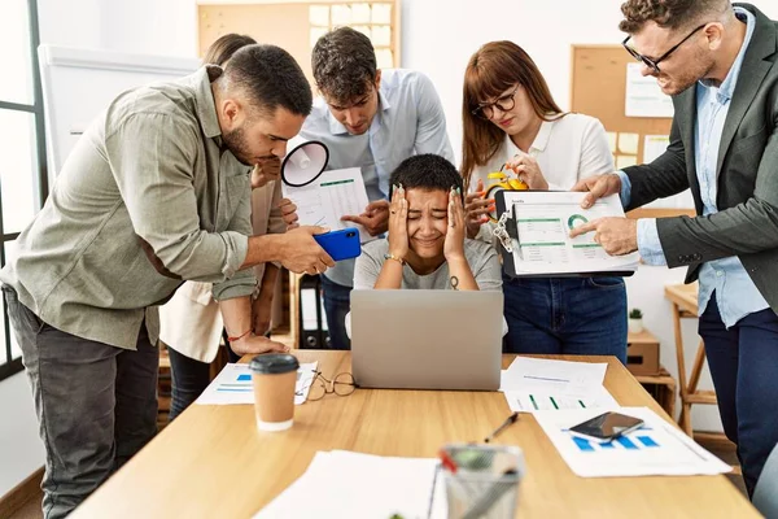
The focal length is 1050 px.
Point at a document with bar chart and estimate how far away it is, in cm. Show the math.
Pixel: (630, 446)
Opposite edges: (537, 421), (729, 467)
Apparent span = √((729 - 537)² + (467 - 421)²) = 197 px
Real span ≈ 32.5 cm
Distance from the camera = focal length · real span / apparent span = 1050 · 32.5 / 197 = 173.2 cm
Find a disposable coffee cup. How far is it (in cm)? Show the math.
Pixel: (274, 389)
Opposite edges: (274, 353), (274, 430)
Apparent span = 430 - 353 = 77 px
Real span ≈ 13.2 cm
Distance from the camera = focal length · real span / apparent span = 1050 · 13.2 / 77 = 180.0 cm
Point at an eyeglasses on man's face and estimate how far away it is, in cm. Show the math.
Pixel: (661, 57)
Opposite edges: (632, 56), (707, 24)
Apparent span = √((707 - 632)² + (56 - 24)²) = 82 px
Real span ≈ 16.4 cm
Distance from the camera = focal length · real span / apparent span = 1050 · 16.4 / 82 = 210.0 cm
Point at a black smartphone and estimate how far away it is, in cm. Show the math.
Pixel: (607, 426)
Opposite edges: (571, 431), (642, 422)
Apparent span = √((642 - 571)² + (431 - 422)²) = 72 px
Real span ≈ 12.4 cm
Distance from the camera = focal length · real span / apparent span = 1050 · 12.4 / 72 = 180.8 cm
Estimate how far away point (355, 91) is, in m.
2.386
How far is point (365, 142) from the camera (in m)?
2.699
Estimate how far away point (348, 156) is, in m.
2.720
